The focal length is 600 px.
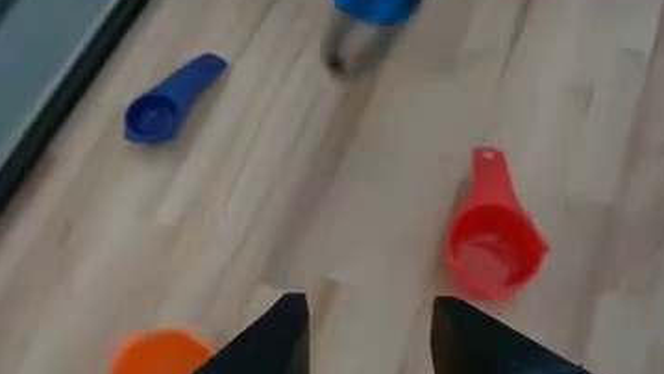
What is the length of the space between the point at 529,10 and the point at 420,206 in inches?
10.67

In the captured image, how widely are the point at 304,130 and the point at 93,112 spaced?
0.704 ft

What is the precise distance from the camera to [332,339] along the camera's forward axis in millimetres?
491

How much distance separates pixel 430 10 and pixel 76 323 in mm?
474

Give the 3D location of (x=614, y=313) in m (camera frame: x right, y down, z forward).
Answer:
(0.237, 0.107, 0.498)

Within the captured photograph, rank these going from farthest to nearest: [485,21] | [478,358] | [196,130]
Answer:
[485,21] → [196,130] → [478,358]

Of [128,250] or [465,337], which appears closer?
[465,337]

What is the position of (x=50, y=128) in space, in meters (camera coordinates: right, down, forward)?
(-0.277, -0.057, 0.588)

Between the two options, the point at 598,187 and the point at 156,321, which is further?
the point at 598,187

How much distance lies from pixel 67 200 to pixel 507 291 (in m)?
0.403

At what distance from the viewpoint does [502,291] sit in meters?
0.479

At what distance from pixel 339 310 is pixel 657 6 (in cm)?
48.3

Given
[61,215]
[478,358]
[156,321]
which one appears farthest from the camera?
[61,215]

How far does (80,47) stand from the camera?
62.6 cm

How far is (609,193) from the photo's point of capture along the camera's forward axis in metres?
0.552

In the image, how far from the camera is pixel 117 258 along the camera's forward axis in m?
0.528

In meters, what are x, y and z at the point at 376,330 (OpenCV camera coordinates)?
(0.037, 0.120, 0.494)

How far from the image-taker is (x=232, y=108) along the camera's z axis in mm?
604

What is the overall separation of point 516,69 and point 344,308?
308mm

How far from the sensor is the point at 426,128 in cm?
58.9

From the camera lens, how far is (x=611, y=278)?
51.3cm

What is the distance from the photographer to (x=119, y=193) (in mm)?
559

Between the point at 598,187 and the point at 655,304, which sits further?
the point at 598,187
